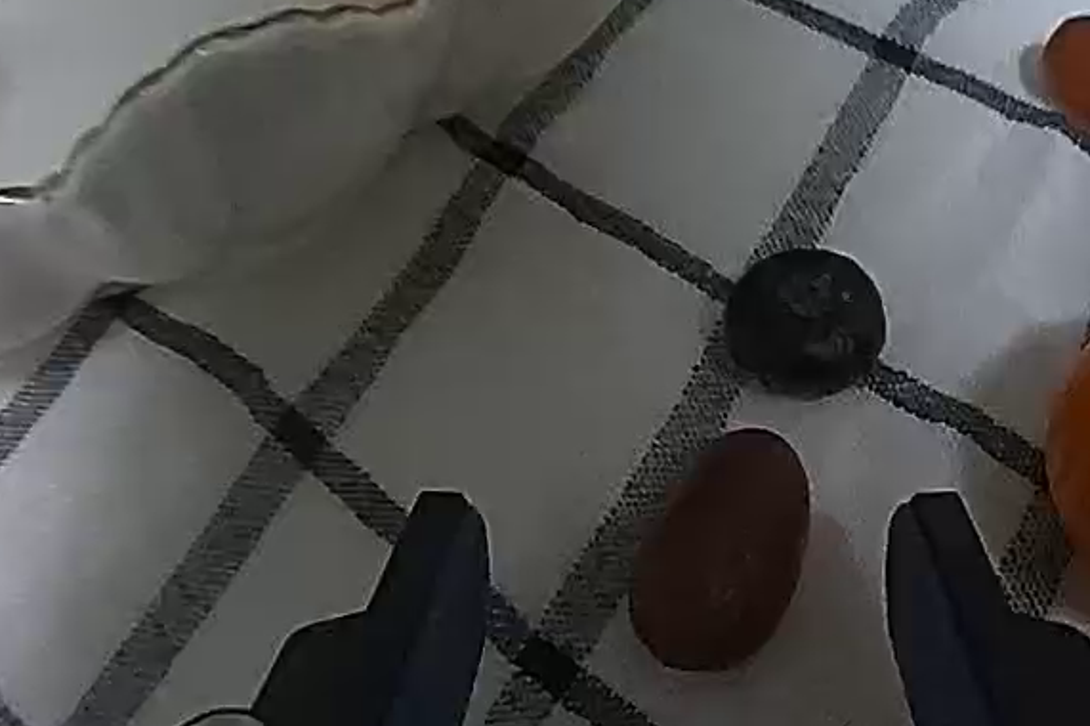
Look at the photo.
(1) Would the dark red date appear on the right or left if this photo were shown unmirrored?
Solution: right
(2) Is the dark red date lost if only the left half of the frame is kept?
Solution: yes
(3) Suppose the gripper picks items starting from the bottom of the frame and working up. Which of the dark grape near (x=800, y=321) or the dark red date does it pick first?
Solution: the dark red date
